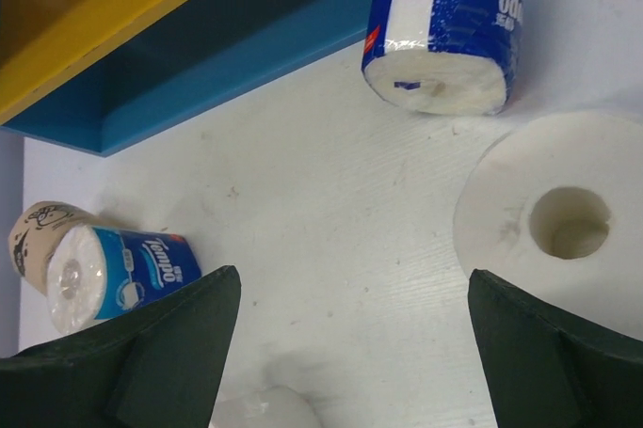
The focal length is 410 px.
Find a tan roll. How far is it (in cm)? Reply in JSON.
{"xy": [36, 227], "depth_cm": 48.8}
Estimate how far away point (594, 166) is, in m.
0.190
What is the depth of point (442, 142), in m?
0.340
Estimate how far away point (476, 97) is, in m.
0.289
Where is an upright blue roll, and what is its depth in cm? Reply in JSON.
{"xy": [117, 277], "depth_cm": 38.3}
